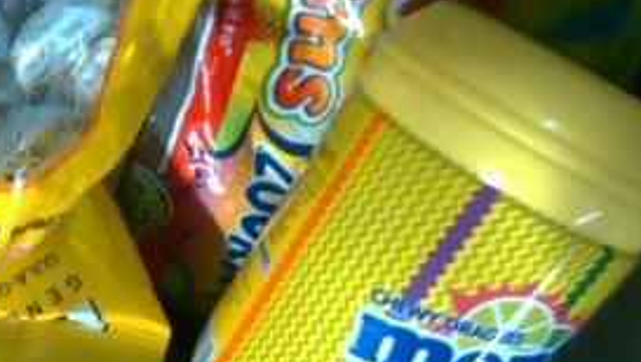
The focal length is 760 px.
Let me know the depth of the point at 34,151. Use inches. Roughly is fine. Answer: I'd estimate 5 inches.
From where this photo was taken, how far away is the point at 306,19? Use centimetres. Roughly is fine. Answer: About 16 centimetres from the camera.
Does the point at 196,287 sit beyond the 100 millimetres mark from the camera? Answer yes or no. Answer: yes
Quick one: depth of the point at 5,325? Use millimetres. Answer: 154 millimetres or so.
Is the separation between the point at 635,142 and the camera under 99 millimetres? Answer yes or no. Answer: no
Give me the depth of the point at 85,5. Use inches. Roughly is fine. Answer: Close to 5 inches.
